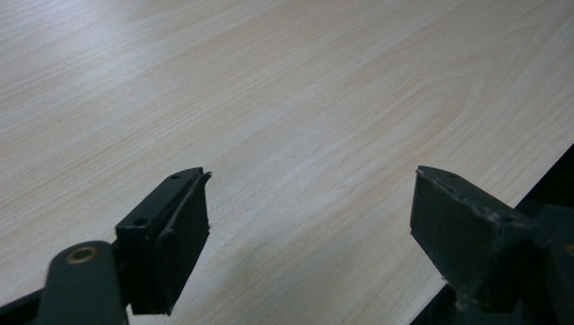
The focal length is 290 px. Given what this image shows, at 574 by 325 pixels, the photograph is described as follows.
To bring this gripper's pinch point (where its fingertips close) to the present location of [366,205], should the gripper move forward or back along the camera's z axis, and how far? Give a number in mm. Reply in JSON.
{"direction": "forward", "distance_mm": 24}

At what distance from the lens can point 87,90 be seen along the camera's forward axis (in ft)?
0.581

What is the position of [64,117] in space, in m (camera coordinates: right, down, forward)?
(-0.126, -0.026, 0.165)

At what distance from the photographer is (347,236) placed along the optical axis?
0.426ft

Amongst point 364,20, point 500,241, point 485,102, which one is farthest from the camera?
point 364,20

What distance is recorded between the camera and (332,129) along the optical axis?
16.0 centimetres

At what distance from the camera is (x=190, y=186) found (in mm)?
87

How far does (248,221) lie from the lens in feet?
0.440

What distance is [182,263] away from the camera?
0.078 meters

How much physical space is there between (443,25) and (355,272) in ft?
0.603

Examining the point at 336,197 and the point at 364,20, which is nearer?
the point at 336,197

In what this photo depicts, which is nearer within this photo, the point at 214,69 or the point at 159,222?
the point at 159,222

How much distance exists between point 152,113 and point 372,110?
125 millimetres

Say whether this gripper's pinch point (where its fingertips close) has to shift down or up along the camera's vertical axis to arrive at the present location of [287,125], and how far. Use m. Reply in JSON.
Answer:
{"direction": "up", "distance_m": 0.028}

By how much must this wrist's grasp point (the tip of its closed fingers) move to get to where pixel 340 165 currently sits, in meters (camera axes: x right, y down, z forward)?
(0.017, -0.006, 0.035)

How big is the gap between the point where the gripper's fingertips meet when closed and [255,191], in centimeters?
3.8

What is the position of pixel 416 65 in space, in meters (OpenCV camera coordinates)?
(0.081, -0.061, 0.184)

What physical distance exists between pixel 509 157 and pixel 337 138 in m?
0.088

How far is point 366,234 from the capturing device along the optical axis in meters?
0.130

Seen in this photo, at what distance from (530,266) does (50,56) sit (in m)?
0.266

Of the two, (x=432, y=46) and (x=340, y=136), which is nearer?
(x=340, y=136)

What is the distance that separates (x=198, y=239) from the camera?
89mm

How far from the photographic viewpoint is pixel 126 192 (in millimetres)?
142

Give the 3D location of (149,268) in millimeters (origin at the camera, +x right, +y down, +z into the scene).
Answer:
(-31, 24, 67)

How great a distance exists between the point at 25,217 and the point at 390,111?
0.190 meters

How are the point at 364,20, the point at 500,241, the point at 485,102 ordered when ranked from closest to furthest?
the point at 500,241 → the point at 485,102 → the point at 364,20

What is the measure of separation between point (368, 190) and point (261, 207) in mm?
52
